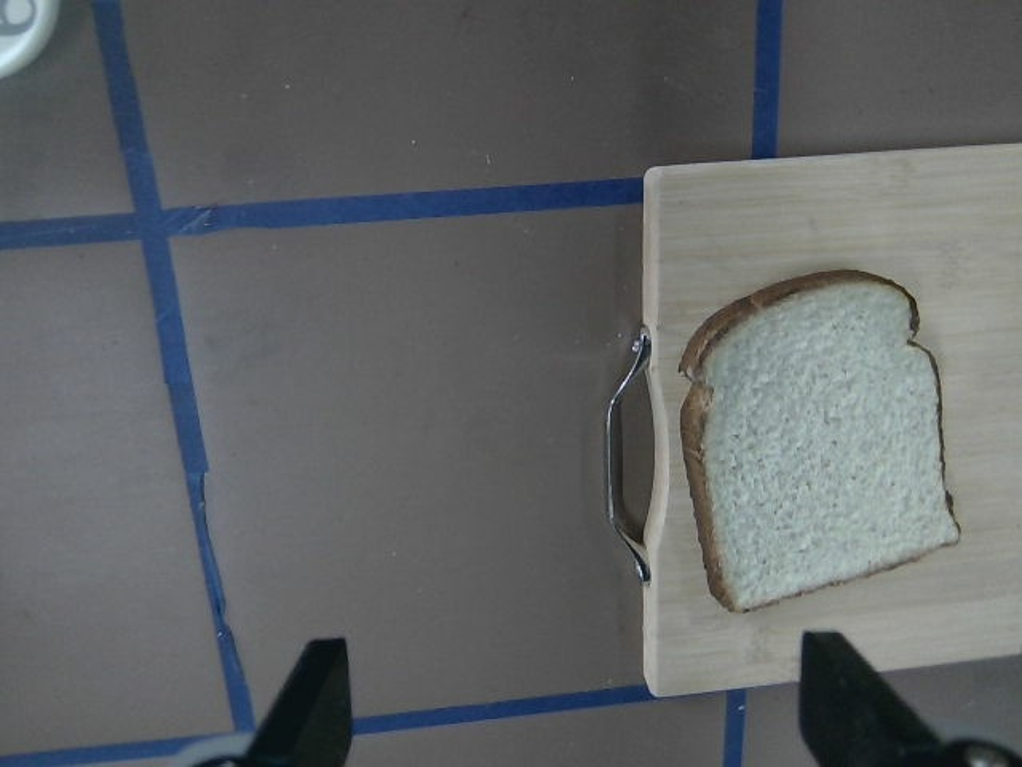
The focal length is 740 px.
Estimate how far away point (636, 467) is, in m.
0.324
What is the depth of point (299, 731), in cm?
11.3
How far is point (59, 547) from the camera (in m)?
0.310
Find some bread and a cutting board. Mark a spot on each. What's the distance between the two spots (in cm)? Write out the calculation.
Bread: pixel (815, 446), depth ≈ 30.5 cm
Cutting board: pixel (928, 219), depth ≈ 29.0 cm
Offset across the image ≈ 9.8 cm
Depth offset = 30.5 - 29.0 = 1.5 cm
Straight-line distance = sqrt(offset across the image^2 + depth offset^2) = sqrt(9.8^2 + 1.5^2) = 9.9 cm
